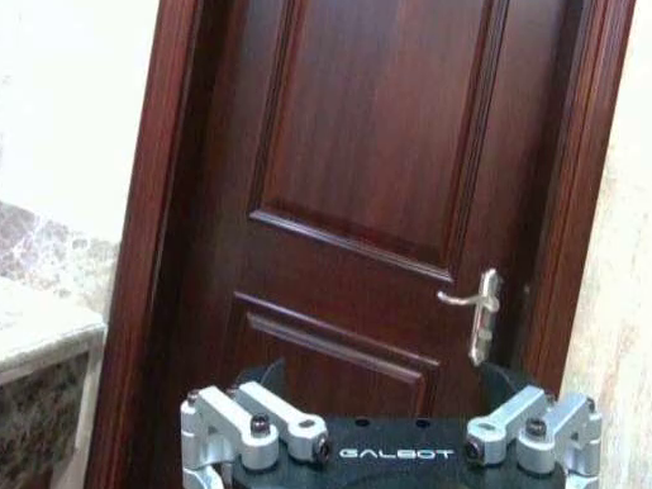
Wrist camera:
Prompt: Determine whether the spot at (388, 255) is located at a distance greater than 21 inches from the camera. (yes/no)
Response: yes

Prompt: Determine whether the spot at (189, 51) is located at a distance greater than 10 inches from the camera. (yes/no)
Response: yes

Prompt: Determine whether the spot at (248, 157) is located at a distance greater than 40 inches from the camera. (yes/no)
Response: no

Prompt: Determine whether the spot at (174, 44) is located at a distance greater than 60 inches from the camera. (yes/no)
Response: no

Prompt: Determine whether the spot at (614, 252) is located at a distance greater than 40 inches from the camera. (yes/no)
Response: no

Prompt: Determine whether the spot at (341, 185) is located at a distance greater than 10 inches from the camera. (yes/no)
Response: yes

